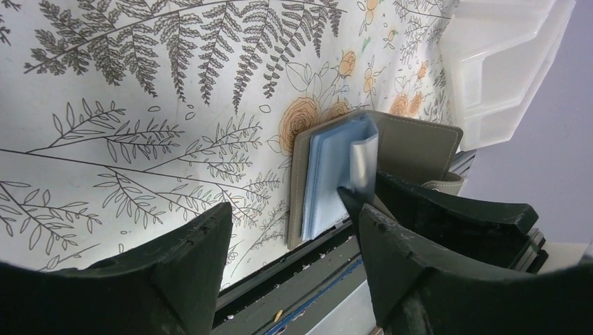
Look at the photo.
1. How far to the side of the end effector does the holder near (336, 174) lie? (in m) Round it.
right 0.03 m
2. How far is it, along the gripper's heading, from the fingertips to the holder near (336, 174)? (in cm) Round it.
about 6 cm
